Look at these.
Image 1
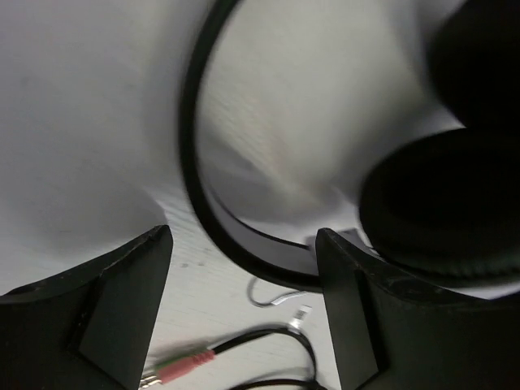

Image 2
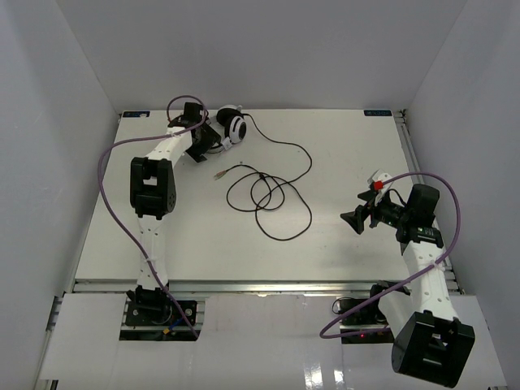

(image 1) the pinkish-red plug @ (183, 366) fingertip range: 9.9 centimeters
